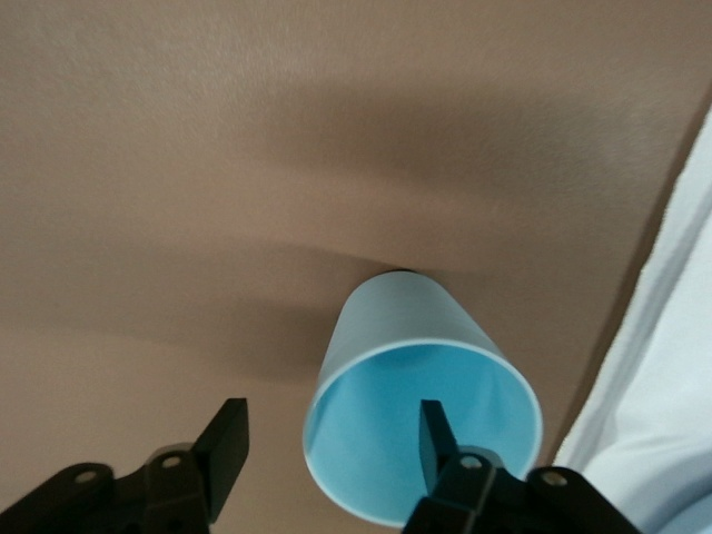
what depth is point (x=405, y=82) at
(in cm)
17.5 centimeters.

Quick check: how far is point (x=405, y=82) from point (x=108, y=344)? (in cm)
18.7 centimeters.

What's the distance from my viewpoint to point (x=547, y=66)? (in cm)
17.4 centimeters.

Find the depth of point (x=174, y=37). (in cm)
16.7 centimeters.

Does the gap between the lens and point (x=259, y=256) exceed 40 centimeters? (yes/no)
No.

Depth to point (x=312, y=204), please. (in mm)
192 millimeters.

